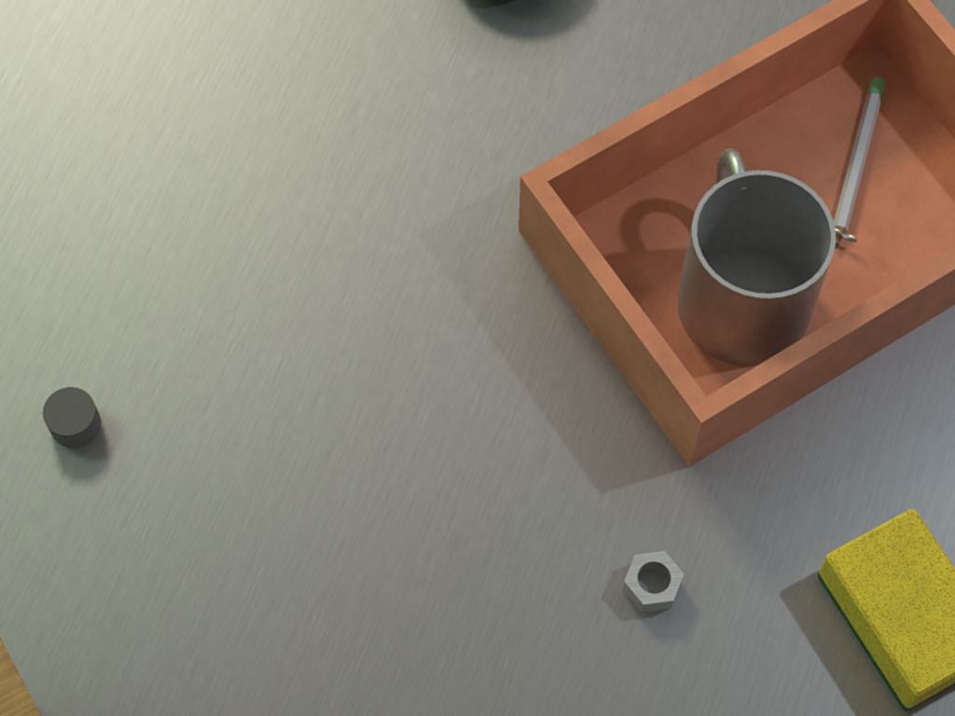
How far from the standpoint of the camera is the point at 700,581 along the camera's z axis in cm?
124.3

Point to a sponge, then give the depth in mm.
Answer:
[898, 605], 1196 mm

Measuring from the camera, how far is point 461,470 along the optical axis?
4.176 feet

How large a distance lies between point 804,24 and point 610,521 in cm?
35.3

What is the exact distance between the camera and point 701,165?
1358 millimetres

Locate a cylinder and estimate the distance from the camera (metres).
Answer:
[72,417], 1.264 metres

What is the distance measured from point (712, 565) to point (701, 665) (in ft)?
0.210

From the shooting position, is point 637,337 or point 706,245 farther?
point 706,245

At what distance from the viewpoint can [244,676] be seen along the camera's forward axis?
1219mm

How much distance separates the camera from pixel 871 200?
4.420 feet

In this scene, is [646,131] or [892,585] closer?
[892,585]

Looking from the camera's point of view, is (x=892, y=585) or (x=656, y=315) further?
(x=656, y=315)

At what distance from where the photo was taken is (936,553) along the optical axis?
1.209 m

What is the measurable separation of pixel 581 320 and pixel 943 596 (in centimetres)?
29.3

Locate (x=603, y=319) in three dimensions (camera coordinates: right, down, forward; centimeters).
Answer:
(8.0, -2.5, 127.3)

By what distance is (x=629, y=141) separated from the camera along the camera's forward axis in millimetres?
1293

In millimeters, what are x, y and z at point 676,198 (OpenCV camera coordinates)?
(134, -107, 1348)

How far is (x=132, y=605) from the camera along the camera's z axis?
1.237 metres

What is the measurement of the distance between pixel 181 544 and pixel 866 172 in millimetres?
520
